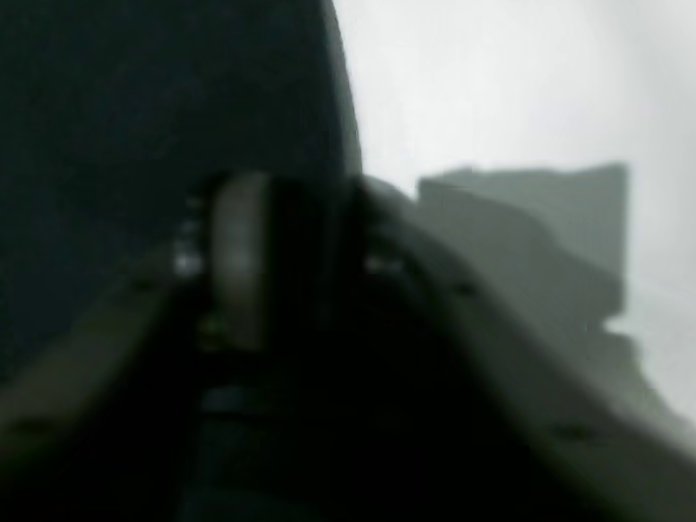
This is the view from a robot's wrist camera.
Q1. Please determine how far apart the black cloth at <87, 129> and pixel <560, 282> are. [millimetres]
A1. I'd say 130 mm.

Q2. Give the depth of pixel <129, 368> relative to the camera. [millimetres]
A2. About 66 mm.

Q3. Tell me how far it is between pixel <129, 368> and pixel <691, 318>. [millimetres]
A3. My estimate is 117 mm.

